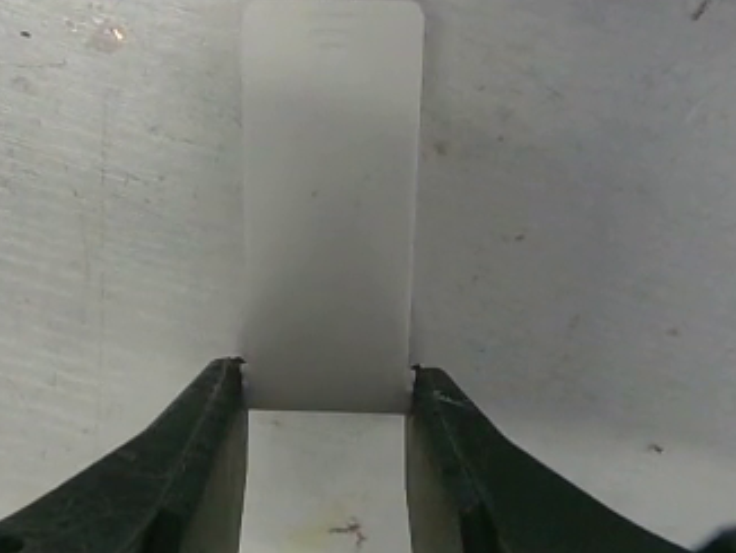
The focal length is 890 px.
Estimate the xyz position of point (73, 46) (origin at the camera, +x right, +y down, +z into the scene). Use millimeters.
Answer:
(-42, -33, 125)

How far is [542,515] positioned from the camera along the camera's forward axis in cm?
8.3

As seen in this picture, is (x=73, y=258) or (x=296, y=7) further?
(x=73, y=258)

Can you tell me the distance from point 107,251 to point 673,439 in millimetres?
105

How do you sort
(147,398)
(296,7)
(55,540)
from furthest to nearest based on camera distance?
(147,398) > (296,7) > (55,540)

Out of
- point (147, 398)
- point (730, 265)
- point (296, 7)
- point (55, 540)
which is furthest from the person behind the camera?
point (147, 398)

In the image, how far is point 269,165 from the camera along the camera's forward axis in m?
0.129

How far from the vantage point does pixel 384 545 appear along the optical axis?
18.1 centimetres

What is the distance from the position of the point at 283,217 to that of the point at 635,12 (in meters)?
0.057

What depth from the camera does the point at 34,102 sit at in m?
0.130

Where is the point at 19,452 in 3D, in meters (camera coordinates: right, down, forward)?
(-0.068, 0.034, 0.171)

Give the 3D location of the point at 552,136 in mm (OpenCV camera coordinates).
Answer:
(27, -20, 130)

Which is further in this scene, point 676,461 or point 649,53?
point 676,461

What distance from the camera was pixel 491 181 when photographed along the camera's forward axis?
0.135 m

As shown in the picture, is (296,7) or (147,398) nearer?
(296,7)

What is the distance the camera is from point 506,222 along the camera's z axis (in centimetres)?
13.8

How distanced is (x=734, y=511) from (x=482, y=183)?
0.087 metres

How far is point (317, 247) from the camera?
0.443ft

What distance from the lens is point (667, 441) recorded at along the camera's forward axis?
162mm

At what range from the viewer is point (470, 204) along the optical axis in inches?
5.40

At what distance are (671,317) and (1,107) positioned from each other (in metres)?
0.111

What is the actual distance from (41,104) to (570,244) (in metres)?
0.083
